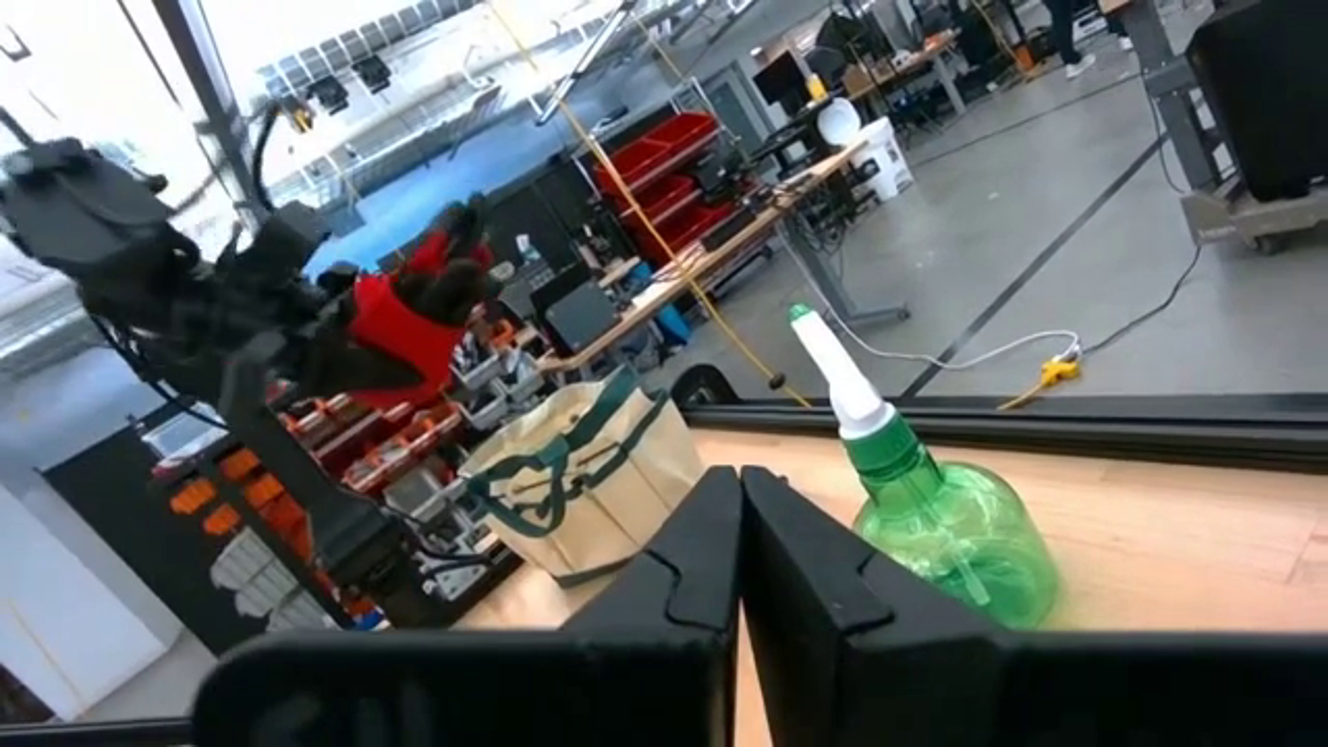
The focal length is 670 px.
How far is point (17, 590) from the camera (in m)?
4.215
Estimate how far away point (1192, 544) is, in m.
0.297
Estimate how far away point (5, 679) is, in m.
4.225
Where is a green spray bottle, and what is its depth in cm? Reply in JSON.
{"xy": [943, 517], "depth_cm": 30.7}
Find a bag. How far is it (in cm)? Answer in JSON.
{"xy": [588, 469], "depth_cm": 53.6}
